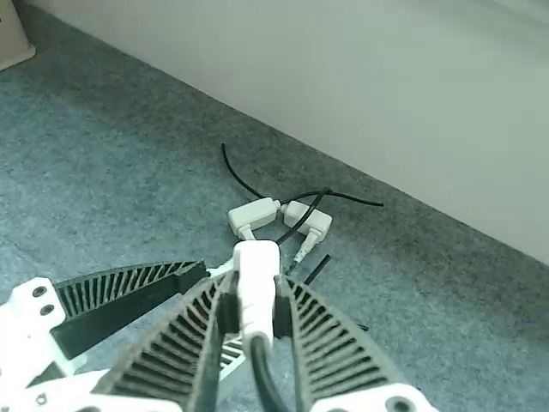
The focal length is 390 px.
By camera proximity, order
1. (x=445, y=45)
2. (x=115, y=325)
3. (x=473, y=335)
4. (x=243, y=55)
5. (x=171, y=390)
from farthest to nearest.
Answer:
1. (x=243, y=55)
2. (x=473, y=335)
3. (x=445, y=45)
4. (x=115, y=325)
5. (x=171, y=390)

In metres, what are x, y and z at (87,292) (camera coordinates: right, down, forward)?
(-0.084, 0.037, 0.166)

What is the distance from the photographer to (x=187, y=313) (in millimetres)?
103

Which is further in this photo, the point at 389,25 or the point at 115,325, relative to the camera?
the point at 389,25

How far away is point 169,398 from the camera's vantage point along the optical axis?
7.7 cm

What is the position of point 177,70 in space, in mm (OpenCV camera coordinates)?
(-150, -191, 546)

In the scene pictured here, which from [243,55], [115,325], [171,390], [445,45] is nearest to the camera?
[171,390]

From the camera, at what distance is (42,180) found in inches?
16.82

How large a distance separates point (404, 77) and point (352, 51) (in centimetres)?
5.7

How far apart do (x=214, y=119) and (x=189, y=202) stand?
0.135m

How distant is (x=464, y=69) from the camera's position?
0.347 meters

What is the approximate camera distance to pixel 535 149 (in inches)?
14.48

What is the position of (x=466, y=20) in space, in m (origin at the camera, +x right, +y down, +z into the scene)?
(0.148, -0.152, 0.316)

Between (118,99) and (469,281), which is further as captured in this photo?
(118,99)

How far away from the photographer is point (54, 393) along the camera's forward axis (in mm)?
130

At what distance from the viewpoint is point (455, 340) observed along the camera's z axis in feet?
1.295

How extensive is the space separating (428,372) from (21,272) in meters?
0.400

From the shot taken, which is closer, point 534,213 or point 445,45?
point 445,45

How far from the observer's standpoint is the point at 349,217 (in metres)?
0.460

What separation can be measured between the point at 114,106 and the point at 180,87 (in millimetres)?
91

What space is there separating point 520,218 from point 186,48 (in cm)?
45.3

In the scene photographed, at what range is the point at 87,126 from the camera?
0.479 metres
